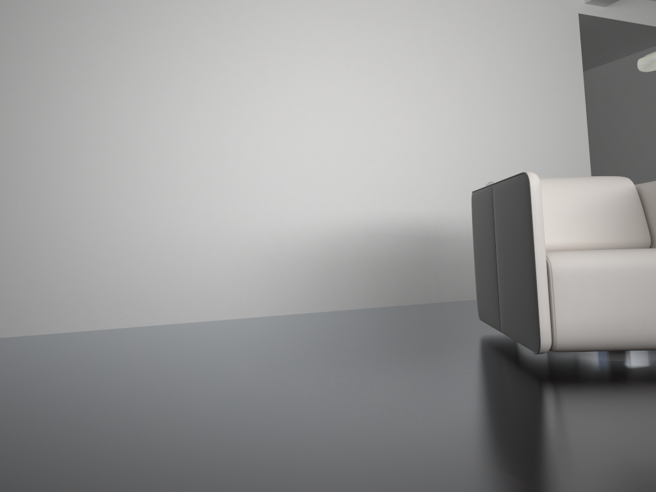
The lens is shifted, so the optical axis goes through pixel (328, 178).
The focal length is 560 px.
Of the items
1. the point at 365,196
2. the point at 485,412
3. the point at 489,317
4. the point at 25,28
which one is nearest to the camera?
the point at 485,412

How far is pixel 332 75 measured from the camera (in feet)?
12.3

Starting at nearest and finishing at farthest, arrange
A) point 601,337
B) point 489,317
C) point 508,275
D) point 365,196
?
point 601,337, point 508,275, point 489,317, point 365,196

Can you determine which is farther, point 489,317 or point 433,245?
point 433,245

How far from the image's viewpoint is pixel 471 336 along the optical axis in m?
2.53

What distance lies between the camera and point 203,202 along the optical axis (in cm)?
332

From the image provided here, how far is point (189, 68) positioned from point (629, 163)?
15.3 feet

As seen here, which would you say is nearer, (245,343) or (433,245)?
(245,343)

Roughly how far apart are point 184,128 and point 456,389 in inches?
89.3

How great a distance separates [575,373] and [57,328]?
2.50 meters

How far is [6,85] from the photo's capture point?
299 centimetres

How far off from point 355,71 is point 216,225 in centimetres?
140

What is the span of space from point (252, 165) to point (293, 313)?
0.94m

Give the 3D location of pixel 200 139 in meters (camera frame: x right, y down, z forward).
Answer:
(-0.76, -0.23, 3.36)

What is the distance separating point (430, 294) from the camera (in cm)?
384

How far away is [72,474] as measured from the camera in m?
1.11

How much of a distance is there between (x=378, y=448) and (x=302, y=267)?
2.33 meters

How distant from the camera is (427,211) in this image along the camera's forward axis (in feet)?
12.8

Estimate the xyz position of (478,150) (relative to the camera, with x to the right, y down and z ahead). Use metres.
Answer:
(1.11, -0.20, 4.13)

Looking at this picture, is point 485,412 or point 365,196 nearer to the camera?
point 485,412

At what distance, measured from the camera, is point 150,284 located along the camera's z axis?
316 cm

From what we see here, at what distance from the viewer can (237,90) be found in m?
3.48

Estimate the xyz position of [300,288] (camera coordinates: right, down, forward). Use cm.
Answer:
(-17, 68, 349)
